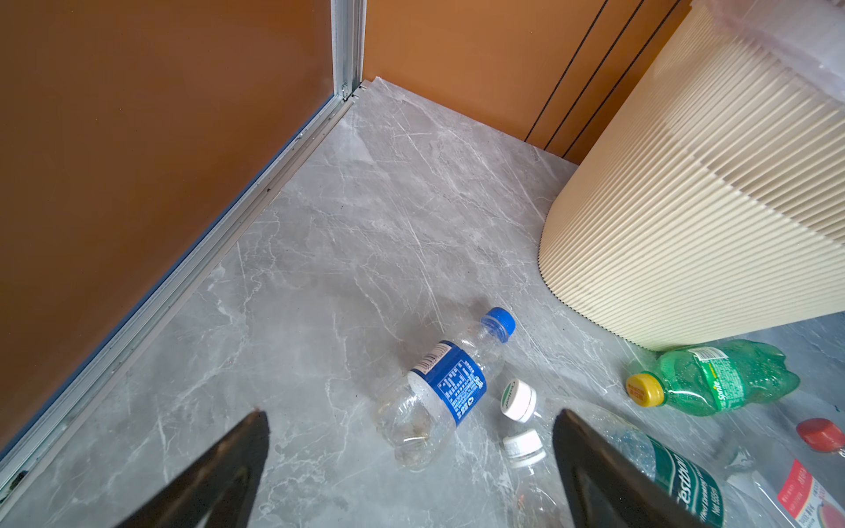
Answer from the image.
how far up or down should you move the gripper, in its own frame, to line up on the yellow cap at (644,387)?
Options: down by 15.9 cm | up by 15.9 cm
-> down by 15.9 cm
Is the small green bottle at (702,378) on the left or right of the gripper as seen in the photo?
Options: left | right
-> right
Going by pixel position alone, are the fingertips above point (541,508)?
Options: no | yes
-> yes
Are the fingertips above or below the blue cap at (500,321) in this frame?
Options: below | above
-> below
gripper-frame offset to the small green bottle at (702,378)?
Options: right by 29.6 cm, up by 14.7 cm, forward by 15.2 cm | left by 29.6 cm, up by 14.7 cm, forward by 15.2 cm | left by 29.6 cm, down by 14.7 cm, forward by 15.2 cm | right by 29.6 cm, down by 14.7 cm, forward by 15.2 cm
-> right by 29.6 cm, down by 14.7 cm, forward by 15.2 cm
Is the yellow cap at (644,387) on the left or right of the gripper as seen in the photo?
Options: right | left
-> right
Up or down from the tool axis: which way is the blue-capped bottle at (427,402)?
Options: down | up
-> down
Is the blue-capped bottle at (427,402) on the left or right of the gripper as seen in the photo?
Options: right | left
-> right
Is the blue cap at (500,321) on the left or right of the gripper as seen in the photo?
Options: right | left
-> right
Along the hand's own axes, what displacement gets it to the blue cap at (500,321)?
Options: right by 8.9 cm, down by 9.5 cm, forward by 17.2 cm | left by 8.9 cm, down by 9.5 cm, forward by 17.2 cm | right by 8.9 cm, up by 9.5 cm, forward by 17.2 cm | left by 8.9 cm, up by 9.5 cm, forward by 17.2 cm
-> right by 8.9 cm, down by 9.5 cm, forward by 17.2 cm
